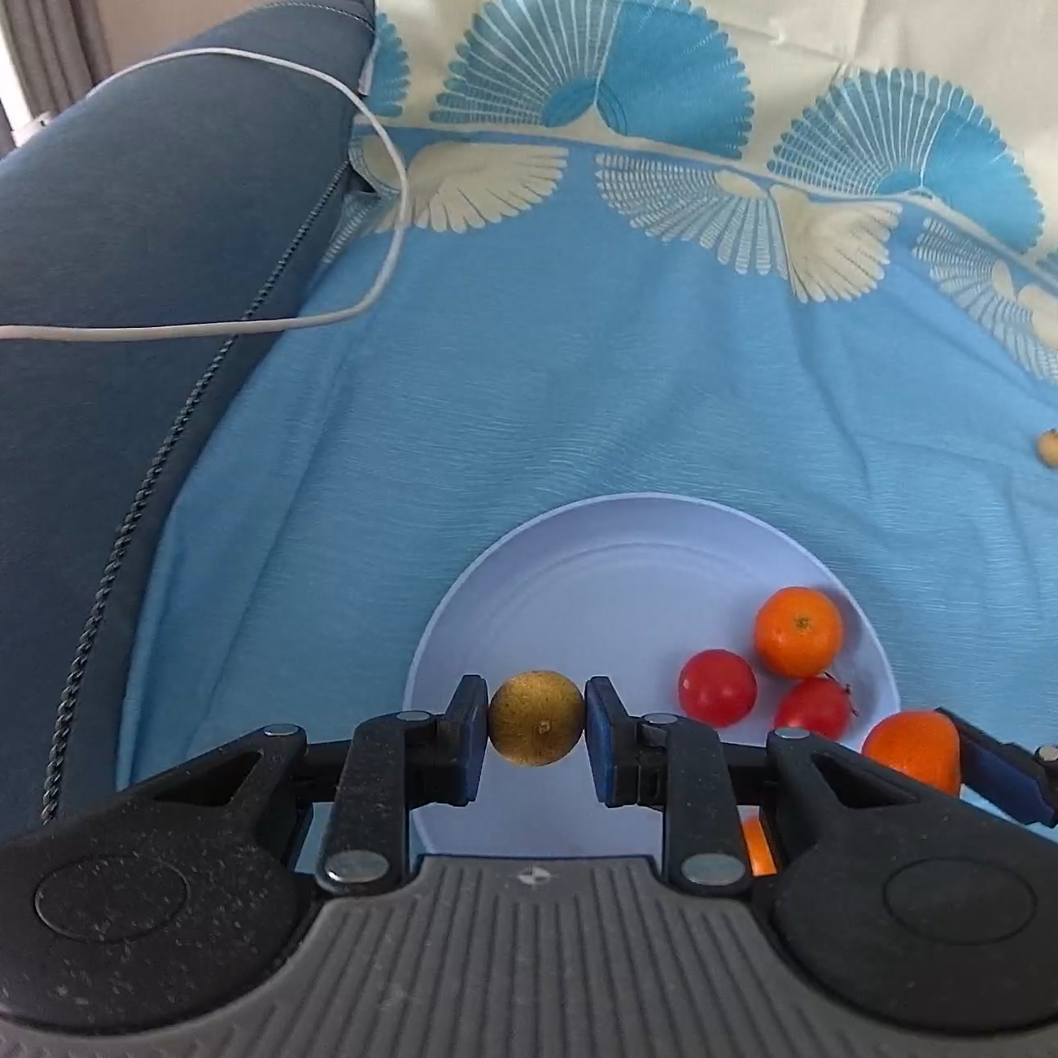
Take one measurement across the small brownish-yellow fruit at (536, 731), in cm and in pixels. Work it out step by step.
True size ≈ 2.2 cm
Opposite edges: (536, 671), (536, 767)
Size in pixels = 767 - 671 = 96 px
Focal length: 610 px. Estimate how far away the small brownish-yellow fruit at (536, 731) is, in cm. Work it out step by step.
Distance from the camera = focal length * true size / size in pixels = 610 * 2.2 / 96 = 14.0 cm
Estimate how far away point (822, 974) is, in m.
0.041
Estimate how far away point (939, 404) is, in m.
0.337
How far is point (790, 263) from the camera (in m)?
0.379
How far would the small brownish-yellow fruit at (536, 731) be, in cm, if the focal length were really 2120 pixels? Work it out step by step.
Distance from the camera = focal length * true size / size in pixels = 2120 * 2.2 / 96 = 48.6 cm
